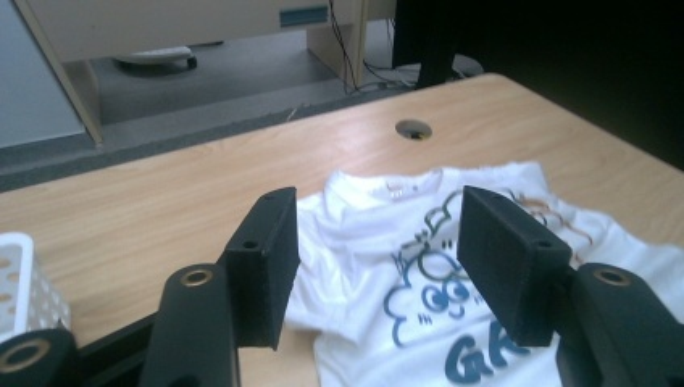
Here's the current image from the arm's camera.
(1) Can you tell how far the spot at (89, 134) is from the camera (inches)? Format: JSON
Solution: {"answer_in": 49.9}
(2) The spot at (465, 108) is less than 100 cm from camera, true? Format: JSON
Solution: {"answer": true}
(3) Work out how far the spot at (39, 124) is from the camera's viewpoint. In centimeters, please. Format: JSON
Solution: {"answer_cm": 116.9}
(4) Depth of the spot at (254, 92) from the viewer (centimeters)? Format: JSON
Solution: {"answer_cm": 160.2}
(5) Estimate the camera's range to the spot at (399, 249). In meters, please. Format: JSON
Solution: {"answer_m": 0.323}
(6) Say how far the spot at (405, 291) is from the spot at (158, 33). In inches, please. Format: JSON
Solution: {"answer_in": 50.5}
